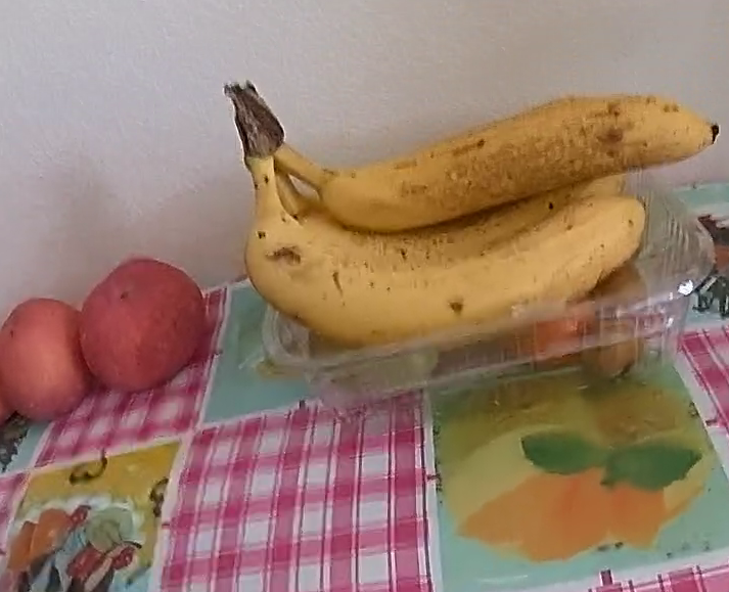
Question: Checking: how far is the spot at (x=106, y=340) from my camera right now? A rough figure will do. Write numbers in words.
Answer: three hundred thirty-six millimetres

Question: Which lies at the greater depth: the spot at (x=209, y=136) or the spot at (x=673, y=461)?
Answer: the spot at (x=209, y=136)

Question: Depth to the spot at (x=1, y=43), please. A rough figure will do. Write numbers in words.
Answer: three hundred thirty-four millimetres

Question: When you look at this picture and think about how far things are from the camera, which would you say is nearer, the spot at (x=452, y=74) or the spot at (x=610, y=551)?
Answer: the spot at (x=610, y=551)

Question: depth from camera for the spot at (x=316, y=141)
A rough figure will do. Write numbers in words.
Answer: three hundred seventy-two millimetres

